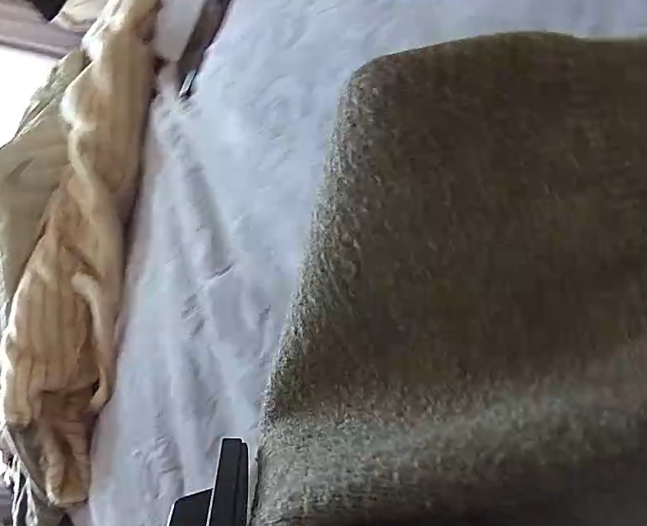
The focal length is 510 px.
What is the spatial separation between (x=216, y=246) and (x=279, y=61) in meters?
0.129

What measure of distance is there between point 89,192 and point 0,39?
123.9 cm

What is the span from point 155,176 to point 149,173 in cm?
2.0

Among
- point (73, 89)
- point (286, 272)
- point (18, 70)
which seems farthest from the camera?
point (18, 70)

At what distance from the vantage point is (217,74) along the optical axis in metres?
0.386

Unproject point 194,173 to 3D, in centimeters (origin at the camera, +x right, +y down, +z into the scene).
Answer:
(-10.0, -7.2, 38.8)

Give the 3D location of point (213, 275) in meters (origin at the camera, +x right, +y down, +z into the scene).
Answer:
(-0.073, 0.008, 0.329)

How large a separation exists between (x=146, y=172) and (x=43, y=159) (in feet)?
0.634

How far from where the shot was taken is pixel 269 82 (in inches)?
12.17

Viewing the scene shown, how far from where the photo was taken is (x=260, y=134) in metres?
0.307

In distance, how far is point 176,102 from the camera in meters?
0.447

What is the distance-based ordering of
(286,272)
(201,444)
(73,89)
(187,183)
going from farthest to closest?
(73,89) → (187,183) → (201,444) → (286,272)

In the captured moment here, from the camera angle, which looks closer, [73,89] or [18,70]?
[73,89]

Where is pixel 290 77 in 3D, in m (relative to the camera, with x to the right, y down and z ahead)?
(-0.017, -0.111, 0.290)

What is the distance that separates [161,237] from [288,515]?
387 mm

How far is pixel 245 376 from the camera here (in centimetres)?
28.5

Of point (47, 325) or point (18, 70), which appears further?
point (18, 70)

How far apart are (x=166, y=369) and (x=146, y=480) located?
0.103 m

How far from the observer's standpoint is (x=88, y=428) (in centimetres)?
54.4

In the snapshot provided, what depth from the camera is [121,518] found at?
41.4 cm

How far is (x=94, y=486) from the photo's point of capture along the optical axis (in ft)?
1.653

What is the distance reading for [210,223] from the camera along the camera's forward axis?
34.7 centimetres

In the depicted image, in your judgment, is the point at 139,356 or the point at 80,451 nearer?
the point at 139,356
